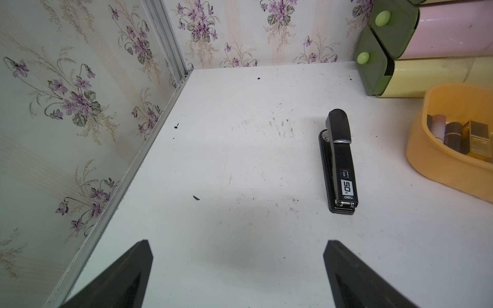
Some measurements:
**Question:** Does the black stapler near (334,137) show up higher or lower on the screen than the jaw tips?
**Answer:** Higher

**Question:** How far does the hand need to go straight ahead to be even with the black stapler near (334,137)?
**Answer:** 17.6 centimeters

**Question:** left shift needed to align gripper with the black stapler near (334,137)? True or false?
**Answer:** False

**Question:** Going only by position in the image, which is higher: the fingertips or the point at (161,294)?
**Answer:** The fingertips

